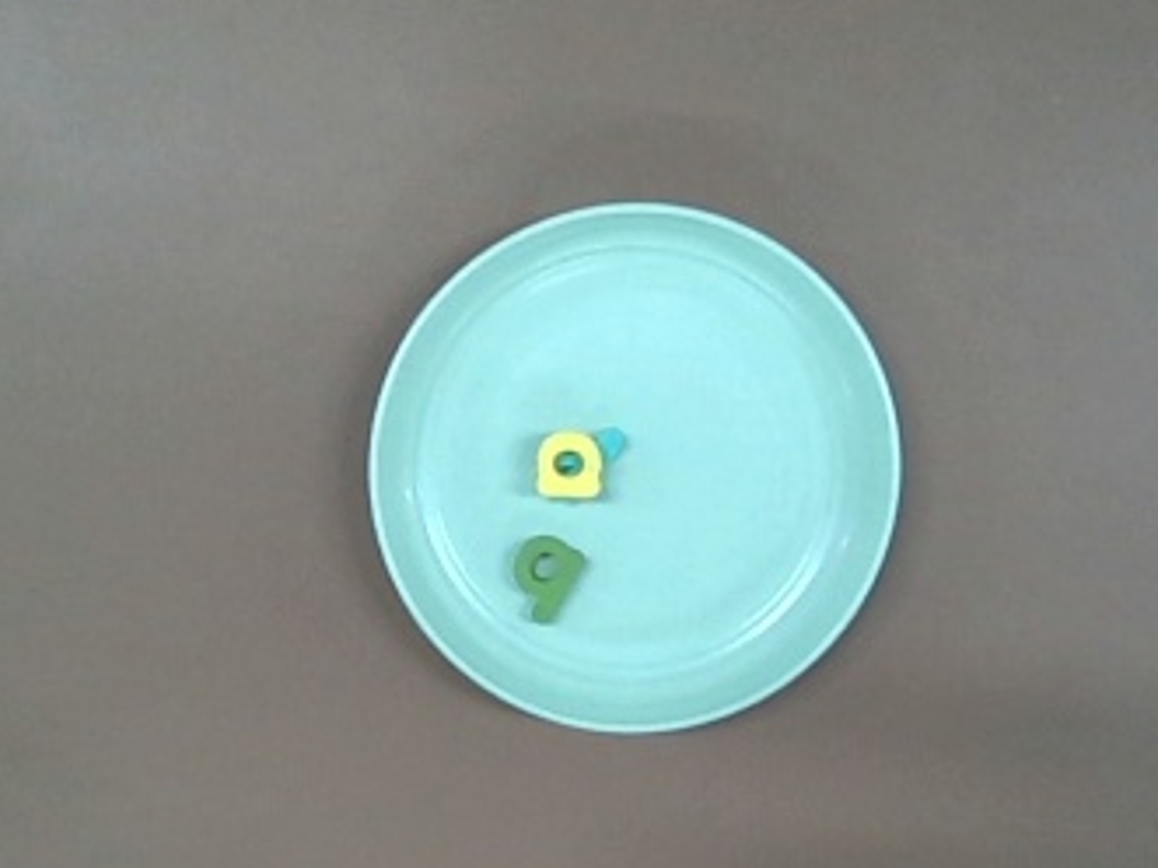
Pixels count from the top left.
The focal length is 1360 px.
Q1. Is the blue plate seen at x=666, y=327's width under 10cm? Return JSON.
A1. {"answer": false}

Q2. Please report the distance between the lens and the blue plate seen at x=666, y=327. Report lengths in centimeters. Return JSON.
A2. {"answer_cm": 51.5}

